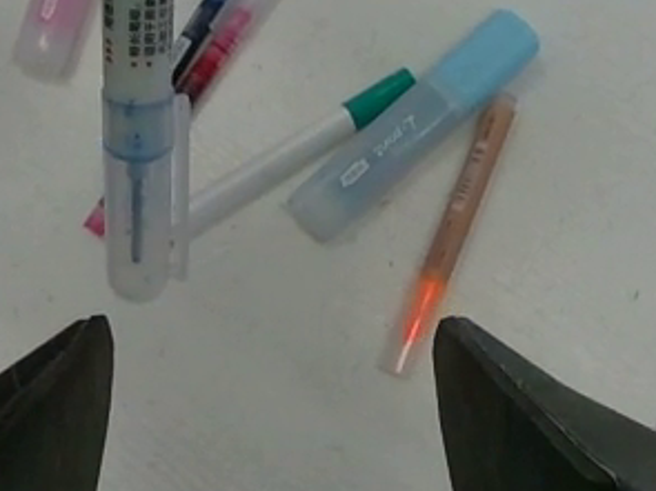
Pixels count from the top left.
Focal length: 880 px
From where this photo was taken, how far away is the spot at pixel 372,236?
Its depth is about 34.9 cm.

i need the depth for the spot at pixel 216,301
Somewhere near 34.7 cm.

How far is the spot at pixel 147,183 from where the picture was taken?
Roughly 14.2 cm.

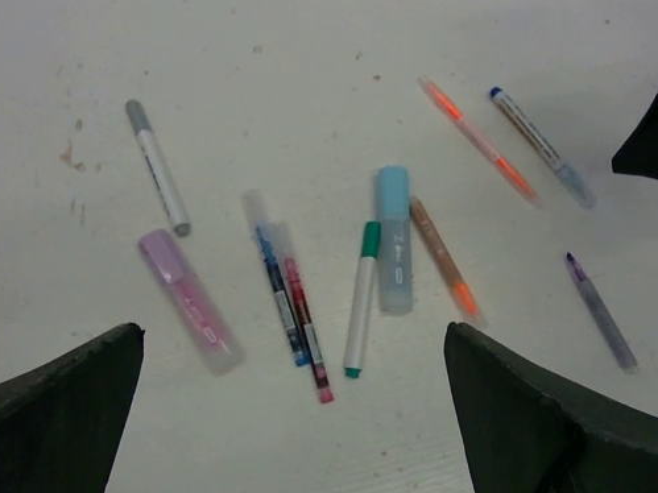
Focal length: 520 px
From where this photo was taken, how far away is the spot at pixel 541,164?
Its depth is about 45.2 cm.

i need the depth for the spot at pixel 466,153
Somewhere near 44.7 cm.

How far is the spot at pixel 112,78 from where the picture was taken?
Roughly 43.1 cm.

